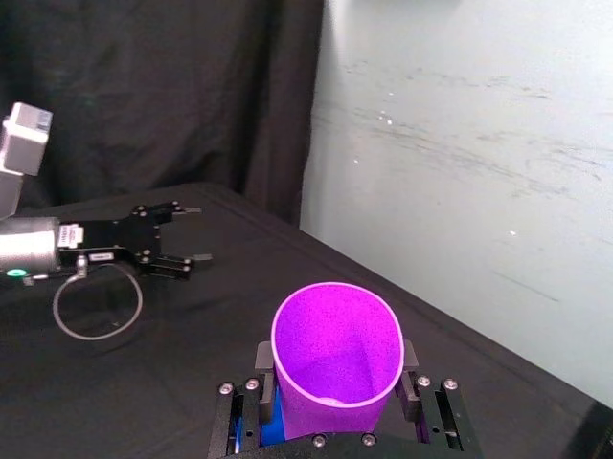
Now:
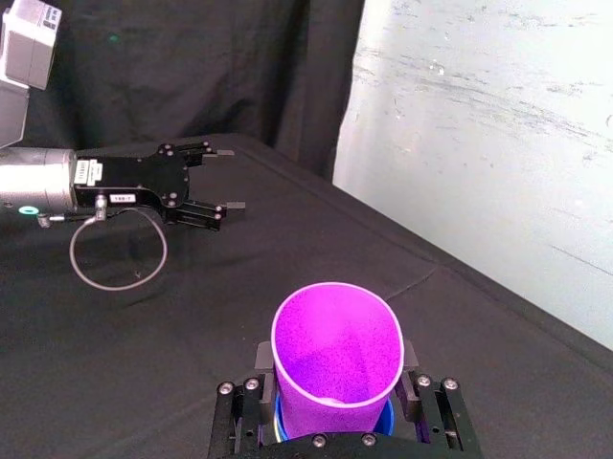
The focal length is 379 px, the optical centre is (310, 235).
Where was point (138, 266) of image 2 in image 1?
[115, 316]
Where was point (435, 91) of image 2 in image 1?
[385, 138]
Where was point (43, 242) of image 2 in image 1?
[24, 299]
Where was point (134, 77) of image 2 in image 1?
[109, 137]
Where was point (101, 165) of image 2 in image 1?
[81, 229]
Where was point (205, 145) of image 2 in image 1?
[174, 204]
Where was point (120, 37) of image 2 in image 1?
[95, 103]
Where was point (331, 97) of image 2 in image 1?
[293, 146]
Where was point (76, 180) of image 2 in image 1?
[59, 243]
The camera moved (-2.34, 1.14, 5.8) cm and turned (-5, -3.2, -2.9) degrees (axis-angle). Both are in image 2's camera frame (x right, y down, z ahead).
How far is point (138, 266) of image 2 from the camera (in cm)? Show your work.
Match in image 1: (115, 316)
Lens distortion: small
Without the rotation = (115, 316) rotated by (5, 3.2, 2.9) degrees = (141, 271)
Parallax in y = 271 - 266 = 5 px, too small to triangulate
Depth by eye ~ 43.1 cm
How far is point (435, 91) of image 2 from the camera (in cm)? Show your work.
Match in image 1: (385, 138)
Lens distortion: small
Without the rotation = (385, 138) rotated by (5, 3.2, 2.9) degrees = (415, 105)
Parallax in x = 415 - 435 = -20 px
Pixels from centre = 415 - 310 = 105 px
Depth = (focal length * move right - pixels from centre * move ahead) / parallax = (379 * (-2.34) - 105 * 5.8) / (-20) = (-886.86 - 609) / (-20) = -1495.86 / (-20) = 74.8 cm
